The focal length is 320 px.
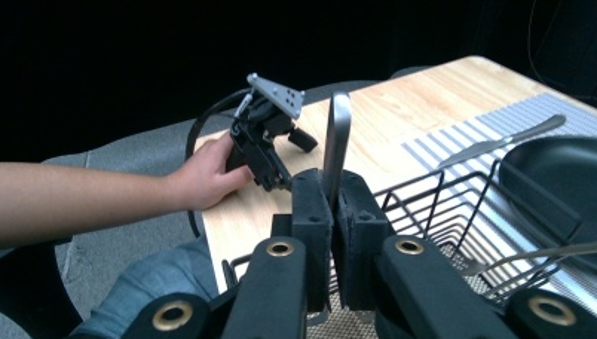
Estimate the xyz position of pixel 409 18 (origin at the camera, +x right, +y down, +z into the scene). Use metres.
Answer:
(0.510, -0.695, 1.487)

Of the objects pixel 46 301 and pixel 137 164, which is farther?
pixel 137 164

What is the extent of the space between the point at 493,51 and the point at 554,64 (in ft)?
0.844

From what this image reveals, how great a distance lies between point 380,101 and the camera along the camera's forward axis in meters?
0.562

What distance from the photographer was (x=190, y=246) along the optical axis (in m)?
0.470

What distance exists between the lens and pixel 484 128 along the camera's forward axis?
480 mm

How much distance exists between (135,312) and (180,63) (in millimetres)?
913

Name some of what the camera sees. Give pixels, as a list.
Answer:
- metal utensil (336,136)

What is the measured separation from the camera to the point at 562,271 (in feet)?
1.022

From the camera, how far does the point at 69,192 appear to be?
33.4 centimetres

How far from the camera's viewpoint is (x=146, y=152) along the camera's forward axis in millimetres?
1595

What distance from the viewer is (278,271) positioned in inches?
2.44

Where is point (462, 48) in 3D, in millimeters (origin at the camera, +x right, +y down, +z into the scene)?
(790, -583, 1550)

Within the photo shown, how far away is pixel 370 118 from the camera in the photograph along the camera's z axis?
20.80 inches

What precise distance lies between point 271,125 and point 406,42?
4.706 ft

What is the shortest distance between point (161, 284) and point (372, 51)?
1.422 meters

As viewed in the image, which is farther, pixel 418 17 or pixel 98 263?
pixel 418 17

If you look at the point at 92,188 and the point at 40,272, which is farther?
the point at 40,272
